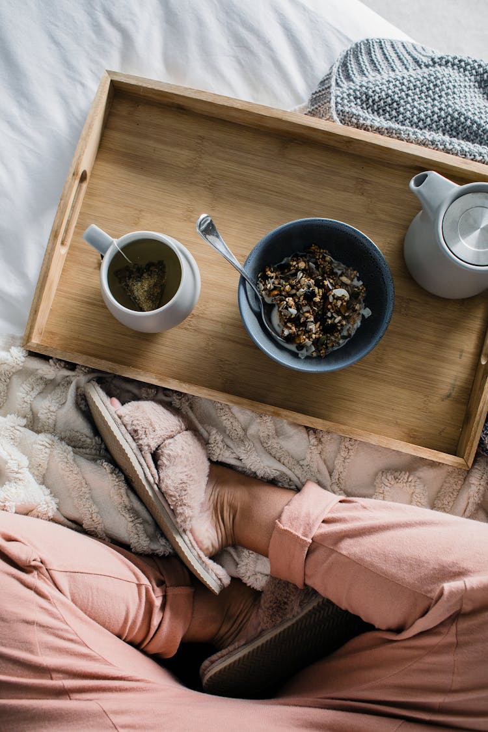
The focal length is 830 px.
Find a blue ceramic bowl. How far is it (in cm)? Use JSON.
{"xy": [341, 252], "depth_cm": 84.0}
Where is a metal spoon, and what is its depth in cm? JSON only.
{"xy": [226, 252], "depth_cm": 79.4}
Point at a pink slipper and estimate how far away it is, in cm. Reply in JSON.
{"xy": [161, 470], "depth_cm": 86.7}
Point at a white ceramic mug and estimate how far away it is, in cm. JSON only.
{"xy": [179, 278], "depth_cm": 82.3}
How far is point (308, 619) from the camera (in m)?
0.885
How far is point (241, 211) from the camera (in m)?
0.868
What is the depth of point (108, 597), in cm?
85.2
